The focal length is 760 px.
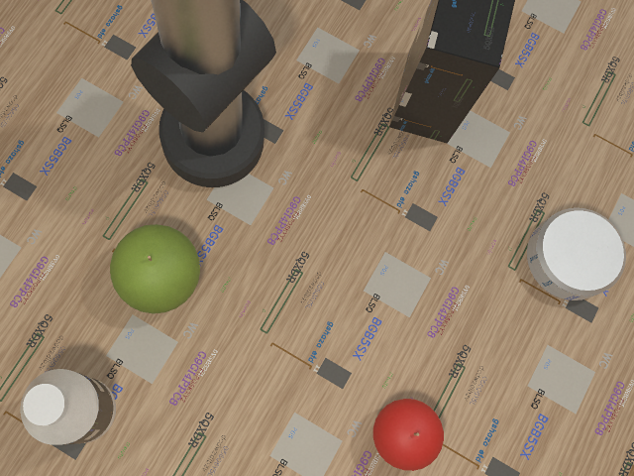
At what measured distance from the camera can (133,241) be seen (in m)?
0.651

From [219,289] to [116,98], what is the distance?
8.76 inches

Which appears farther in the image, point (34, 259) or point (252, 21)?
point (34, 259)

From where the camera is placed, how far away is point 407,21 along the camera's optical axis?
80.7 cm

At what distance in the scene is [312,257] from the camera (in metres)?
0.733

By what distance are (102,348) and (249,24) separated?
328 mm

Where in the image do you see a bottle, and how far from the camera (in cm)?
[66, 408], 55.1 cm

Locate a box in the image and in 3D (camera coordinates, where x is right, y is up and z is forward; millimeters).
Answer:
[450,64], at (110, 143, 631)

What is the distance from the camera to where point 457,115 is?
28.04 inches

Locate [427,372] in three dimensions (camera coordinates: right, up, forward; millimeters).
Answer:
(103, -126, 716)

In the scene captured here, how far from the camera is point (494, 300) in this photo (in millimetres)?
739

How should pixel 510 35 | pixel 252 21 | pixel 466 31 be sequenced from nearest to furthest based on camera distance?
pixel 252 21
pixel 466 31
pixel 510 35

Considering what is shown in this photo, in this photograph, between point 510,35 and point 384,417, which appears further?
point 510,35

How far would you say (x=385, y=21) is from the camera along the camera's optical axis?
2.639 feet

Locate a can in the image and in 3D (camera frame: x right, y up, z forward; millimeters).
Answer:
[576, 254], at (242, -15, 721)

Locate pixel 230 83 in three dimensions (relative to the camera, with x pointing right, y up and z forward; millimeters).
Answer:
(-65, 116, 567)

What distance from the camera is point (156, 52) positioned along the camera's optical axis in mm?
550

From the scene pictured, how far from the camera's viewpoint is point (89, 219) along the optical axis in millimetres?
722

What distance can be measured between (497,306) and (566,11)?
335mm

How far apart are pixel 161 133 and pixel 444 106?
26.6 cm
